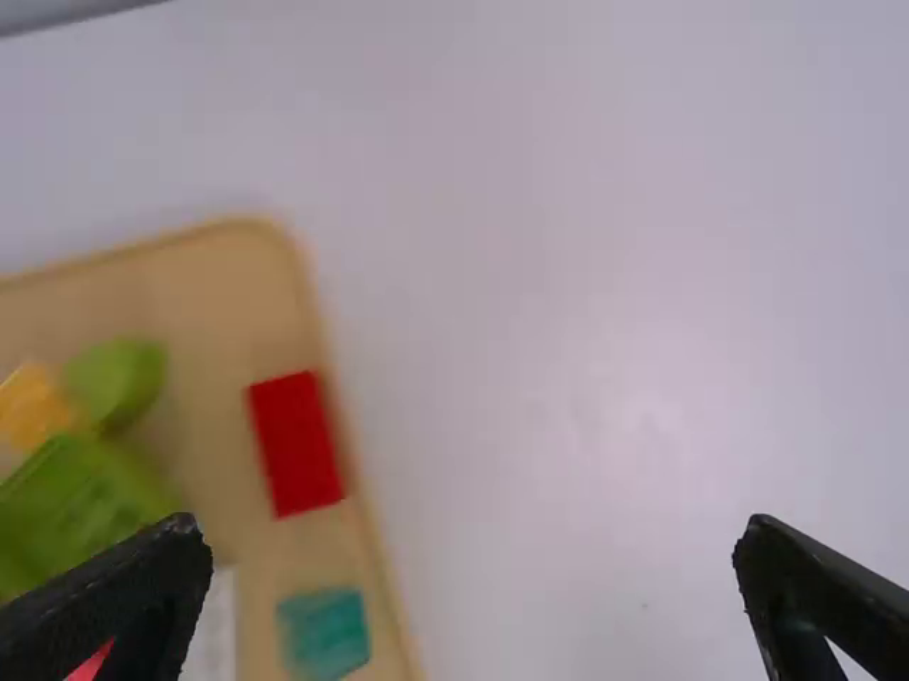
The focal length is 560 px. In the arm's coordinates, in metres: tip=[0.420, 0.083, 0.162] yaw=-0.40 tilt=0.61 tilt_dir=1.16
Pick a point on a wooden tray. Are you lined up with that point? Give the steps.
Wooden tray: at (226, 290)
Going straight down, the gripper lands at: (465, 470)
Gap right in the picture ≈ -0.122 m
Gap up in the picture ≈ 0.092 m
Picture right, in the arm's axes = (cos(yaw), sin(yaw)) = (cos(-0.40), sin(-0.40)) = (0.921, -0.389)
Picture up, in the arm's axes = (-sin(yaw), cos(yaw)) = (0.389, 0.921)
Move = gap right × picture right + gap up × picture up = -0.122 × (0.921, -0.389) + 0.092 × (0.389, 0.921) = (-0.077, 0.132) m
New position = tip + move = (0.420, 0.083) + (-0.077, 0.132) = (0.343, 0.215) m
Length of the move = √((-0.077)² + 0.132²) = 0.153 m
Lined up (within 0.02 m)? 0.153 ≥ 0.02, so no
